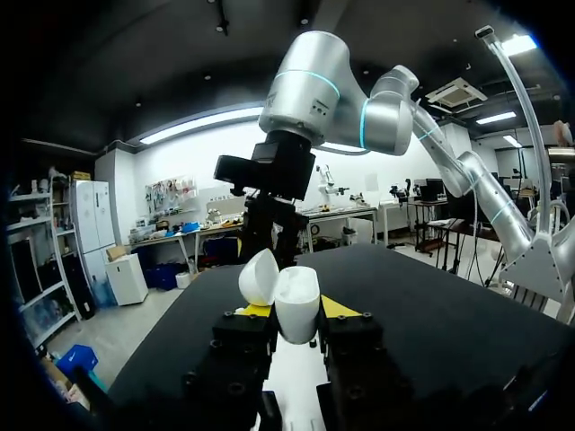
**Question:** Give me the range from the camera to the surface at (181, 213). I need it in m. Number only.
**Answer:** 2.82

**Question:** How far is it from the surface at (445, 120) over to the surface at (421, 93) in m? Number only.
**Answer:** 1.38

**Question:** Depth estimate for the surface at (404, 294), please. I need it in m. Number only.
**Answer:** 0.33

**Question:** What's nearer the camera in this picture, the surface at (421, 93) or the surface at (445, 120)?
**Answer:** surface at (421, 93)

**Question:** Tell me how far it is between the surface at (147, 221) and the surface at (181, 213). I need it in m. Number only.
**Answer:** 0.78

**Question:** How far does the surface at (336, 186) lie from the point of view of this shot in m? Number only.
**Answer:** 3.12

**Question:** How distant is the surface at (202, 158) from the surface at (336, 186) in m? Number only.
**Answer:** 2.37

